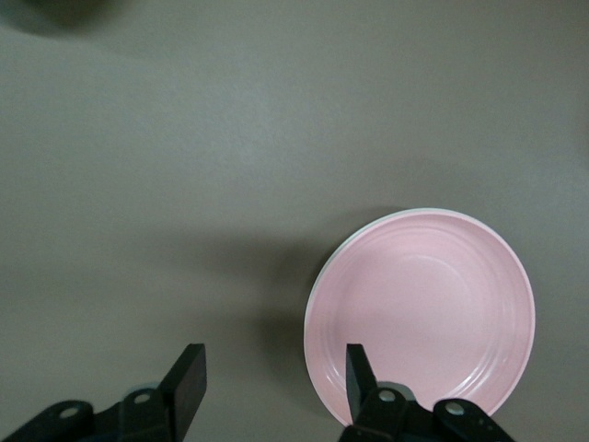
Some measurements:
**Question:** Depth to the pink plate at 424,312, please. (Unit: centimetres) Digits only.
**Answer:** 30.8

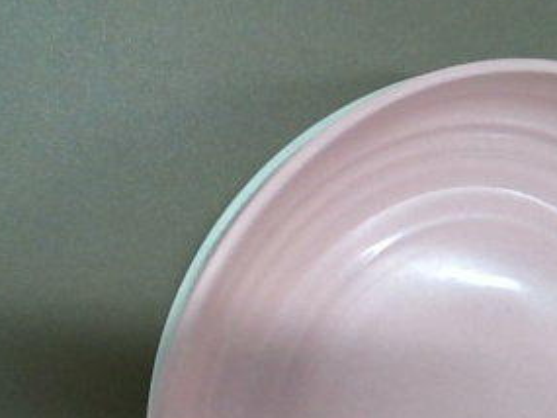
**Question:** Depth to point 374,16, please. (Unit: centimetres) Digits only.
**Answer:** 22.4

